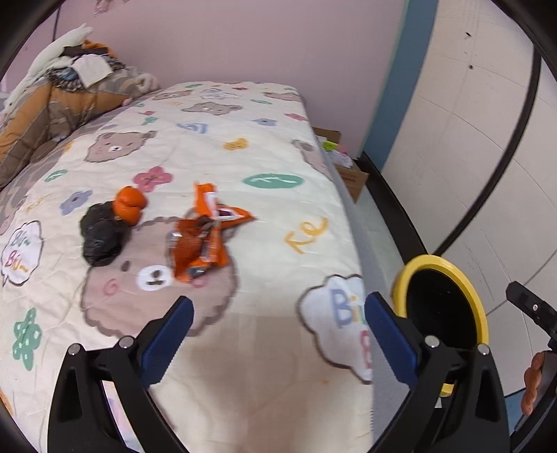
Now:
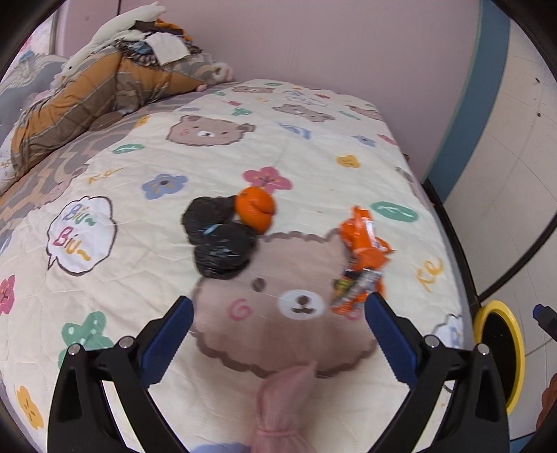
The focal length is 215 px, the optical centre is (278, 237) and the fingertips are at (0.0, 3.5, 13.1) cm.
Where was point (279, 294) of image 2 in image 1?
[138, 272]
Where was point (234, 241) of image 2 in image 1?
[103, 233]
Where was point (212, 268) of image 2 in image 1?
[91, 257]
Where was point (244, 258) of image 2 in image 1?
[111, 245]
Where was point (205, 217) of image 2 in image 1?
[91, 220]
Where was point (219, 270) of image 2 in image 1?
[95, 258]
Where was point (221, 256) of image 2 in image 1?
[94, 246]
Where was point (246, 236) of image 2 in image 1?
[113, 227]
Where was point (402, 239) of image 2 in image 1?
[272, 205]
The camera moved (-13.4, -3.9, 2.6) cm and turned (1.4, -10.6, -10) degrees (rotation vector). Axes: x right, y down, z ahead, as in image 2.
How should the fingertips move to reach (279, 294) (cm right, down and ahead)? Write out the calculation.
In image 1: (138, 272)
Lens distortion: too large to triangulate
Depth by eye ≈ 22.1 cm
Right of the camera ≈ 0.1 cm
Down from the camera ≈ 6.1 cm
From the fingertips = (right, down, depth) − fingertips = (0.1, 6.1, 22.1) − (0.0, 3.5, 13.1) = (0.1, 2.6, 9.0) cm
Between the fingers? no
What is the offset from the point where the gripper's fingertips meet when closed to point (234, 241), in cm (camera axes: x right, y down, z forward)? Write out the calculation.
In image 1: (103, 233)
Lens distortion: too large to triangulate
Depth by eye ≈ 21.9 cm
Right of the camera = (x − centre x) × depth ÷ focal length = (234 − 278) × 21.9 ÷ 215 = -4.5 cm
Down from the camera = (y − centre y) × depth ÷ focal length = (241 − 237) × 21.9 ÷ 215 = 0.4 cm
From the fingertips = (right, down, depth) − fingertips = (-4.5, 0.4, 21.9) − (0.0, 3.5, 13.1) = (-4.5, -3.1, 8.8) cm
Between the fingers? no
